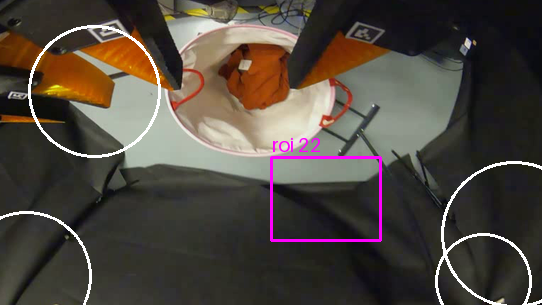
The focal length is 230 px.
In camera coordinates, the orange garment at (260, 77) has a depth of 0.610 metres.
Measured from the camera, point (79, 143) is 1.055 metres away.
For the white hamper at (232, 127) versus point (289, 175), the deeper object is point (289, 175).
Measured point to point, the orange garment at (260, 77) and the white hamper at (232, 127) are 0.185 metres apart.
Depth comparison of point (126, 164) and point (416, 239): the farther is point (126, 164).
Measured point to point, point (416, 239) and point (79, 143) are 1.869 metres apart.
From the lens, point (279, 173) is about 1.147 metres away.
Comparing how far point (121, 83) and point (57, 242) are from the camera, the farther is point (121, 83).
